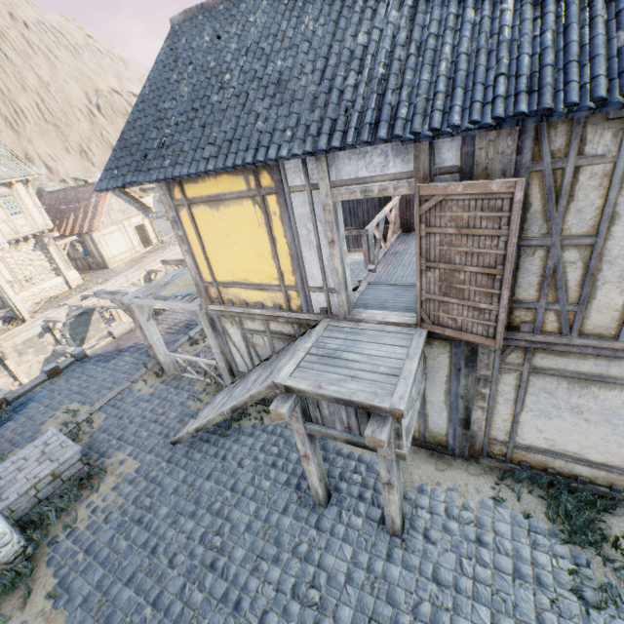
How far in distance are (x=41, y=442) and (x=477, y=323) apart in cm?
1007

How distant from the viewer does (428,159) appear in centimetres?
388

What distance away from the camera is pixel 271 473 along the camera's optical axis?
21.9 ft

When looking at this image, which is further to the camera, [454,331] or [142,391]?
[142,391]

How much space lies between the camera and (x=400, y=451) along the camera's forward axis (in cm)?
411

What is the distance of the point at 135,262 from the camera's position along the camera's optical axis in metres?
24.7

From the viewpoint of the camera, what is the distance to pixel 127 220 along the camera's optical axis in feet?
85.0

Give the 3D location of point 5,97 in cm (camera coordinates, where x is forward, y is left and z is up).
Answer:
(5941, 5839, 4093)

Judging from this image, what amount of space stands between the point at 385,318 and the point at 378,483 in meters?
3.30

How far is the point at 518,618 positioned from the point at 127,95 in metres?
96.6

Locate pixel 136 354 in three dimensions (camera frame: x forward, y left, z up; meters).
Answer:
(12.12, 6.80, -1.65)

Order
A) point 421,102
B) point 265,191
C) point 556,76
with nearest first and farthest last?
point 556,76, point 421,102, point 265,191

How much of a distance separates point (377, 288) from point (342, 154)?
3199 mm

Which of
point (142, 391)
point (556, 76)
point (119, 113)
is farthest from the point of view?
point (119, 113)

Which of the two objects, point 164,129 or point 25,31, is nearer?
point 164,129

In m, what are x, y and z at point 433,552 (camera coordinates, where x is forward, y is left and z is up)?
(4.98, -1.94, -3.84)

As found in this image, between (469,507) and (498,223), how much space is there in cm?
483

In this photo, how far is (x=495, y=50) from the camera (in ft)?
10.6

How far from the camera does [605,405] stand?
4508 millimetres

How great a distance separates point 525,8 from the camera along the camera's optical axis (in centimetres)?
320

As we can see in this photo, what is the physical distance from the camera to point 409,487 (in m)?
5.91

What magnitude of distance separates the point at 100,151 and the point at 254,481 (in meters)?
75.8

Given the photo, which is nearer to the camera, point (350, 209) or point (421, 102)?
point (421, 102)
